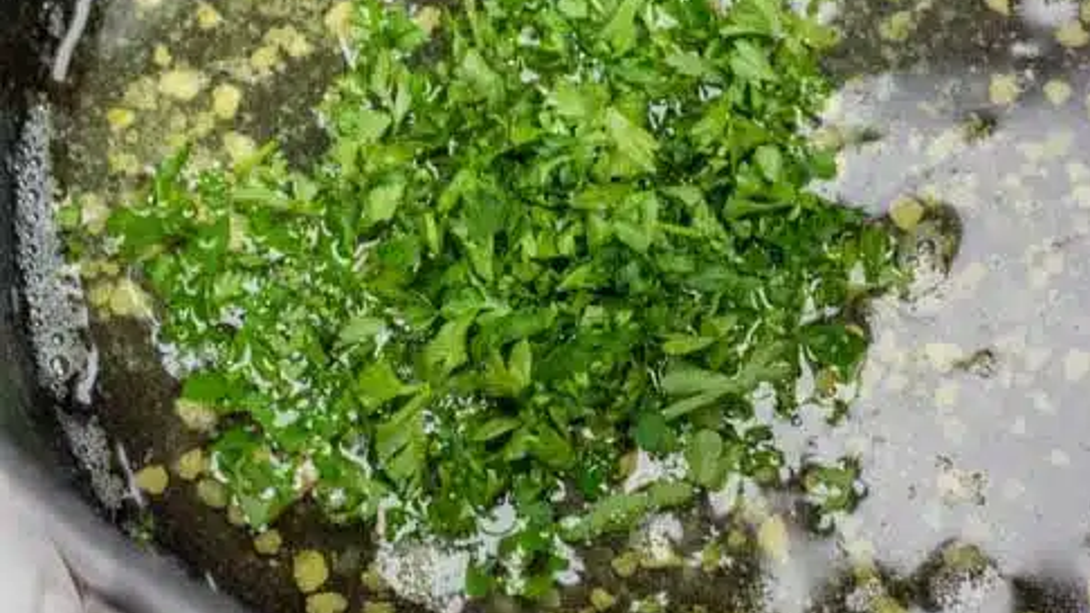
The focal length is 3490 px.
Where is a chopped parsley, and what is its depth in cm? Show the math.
Position in the image: (533, 243)
Edge pixels: (210, 459), (830, 41)
Span in the image = √((830 − 210)² + (459 − 41)²) = 748 px
True span ≈ 11.0 cm
Distance from the camera = focal length × true span ÷ span in the image = 3490 × 11.0 ÷ 748 = 51.3 cm
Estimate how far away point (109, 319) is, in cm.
52.2
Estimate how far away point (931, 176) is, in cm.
53.2
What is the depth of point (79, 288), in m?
0.53
